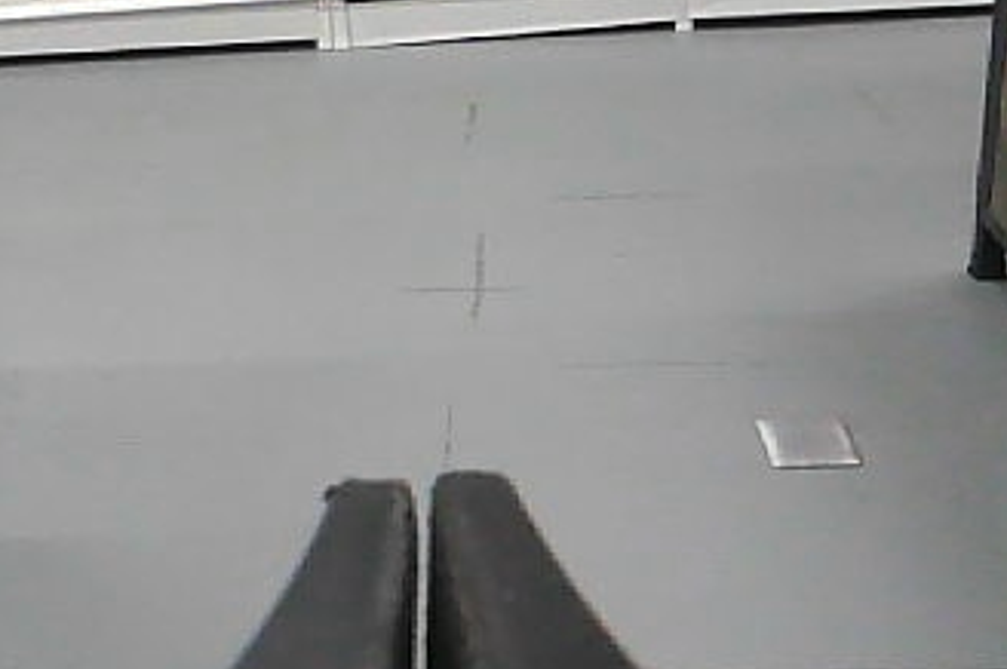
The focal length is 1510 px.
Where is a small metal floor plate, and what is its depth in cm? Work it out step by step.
Pixel: (796, 440)
Endpoints: (762, 443), (855, 443)
Span in pixels = 855 - 762 = 93 px
Real span ≈ 11.6 cm
Distance = focal length * real span / span in pixels = 1510 * 11.6 / 93 = 188.3 cm
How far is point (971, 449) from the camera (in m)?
1.94
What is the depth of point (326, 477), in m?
1.98
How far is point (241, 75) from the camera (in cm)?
381.6
